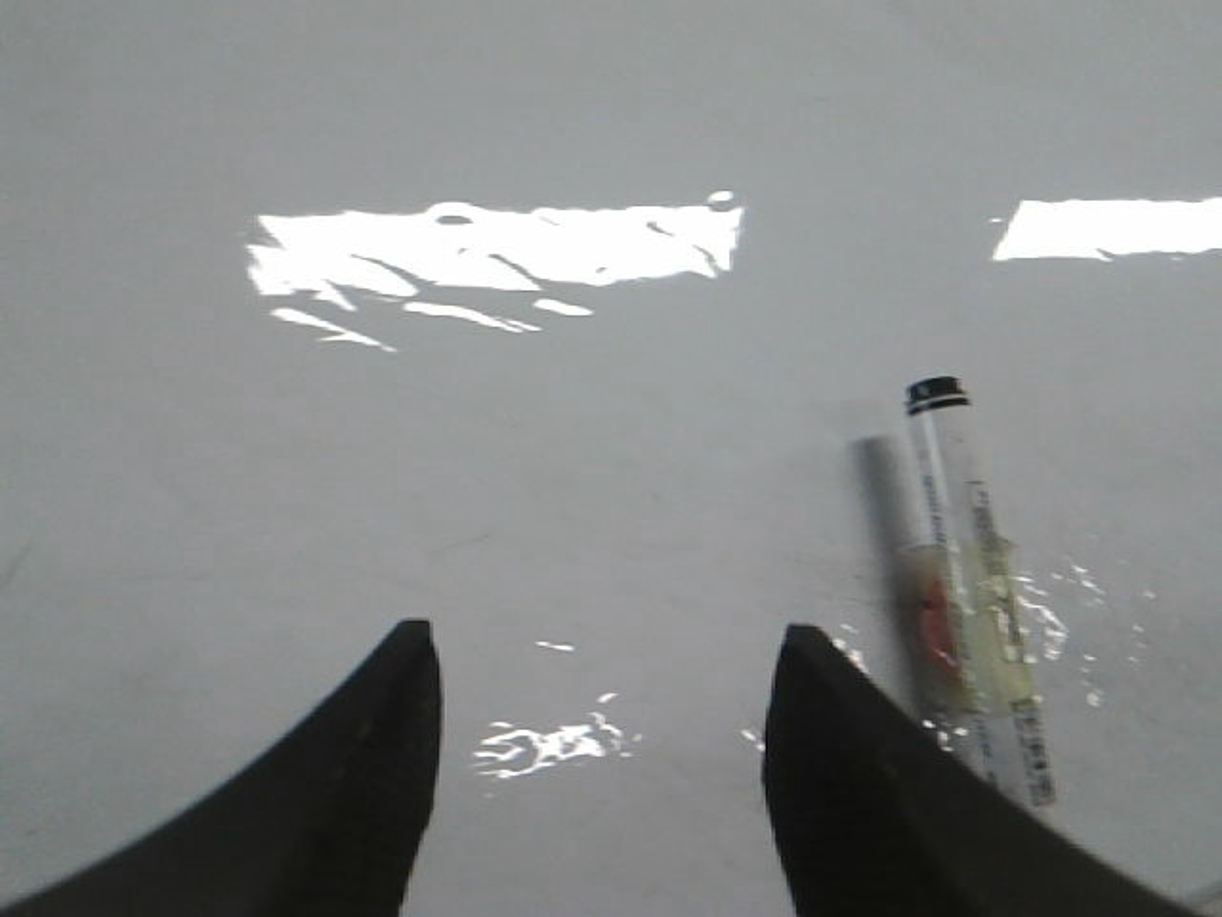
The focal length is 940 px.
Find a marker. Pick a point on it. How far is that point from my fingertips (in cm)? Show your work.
Where the fingertips would meet: pixel (608, 688), depth ~ 11.6 cm
Marker: pixel (982, 682), depth ~ 23.2 cm
Forward = object depth - fingertip depth = 23.2 - 11.6 = 11.6 cm
Right of the fingertips ~ 9.1 cm
Down from the fingertips ~ 3.1 cm
Straight-line distance = sqrt(forward**2 + right**2 + down**2) = sqrt(11.6**2 + 9.1**2 + 3.1**2) = 15.1 cm
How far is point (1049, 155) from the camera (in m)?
0.328
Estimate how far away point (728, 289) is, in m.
0.260
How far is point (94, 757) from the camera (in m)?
0.177
